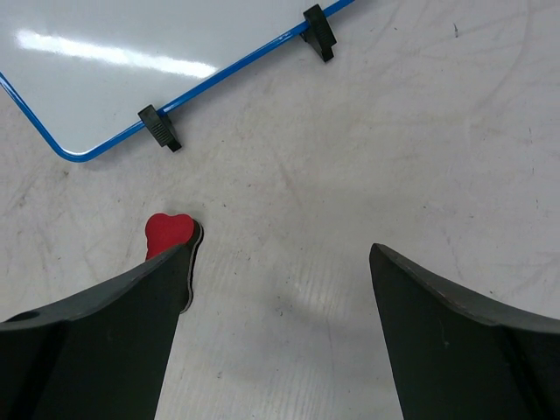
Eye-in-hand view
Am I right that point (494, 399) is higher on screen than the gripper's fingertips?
No.
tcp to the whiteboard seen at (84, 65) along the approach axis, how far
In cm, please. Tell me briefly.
Estimated 17.2 centimeters.
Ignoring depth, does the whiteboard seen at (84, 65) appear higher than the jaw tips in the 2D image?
Yes.
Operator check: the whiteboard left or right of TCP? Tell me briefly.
Left, no doubt.
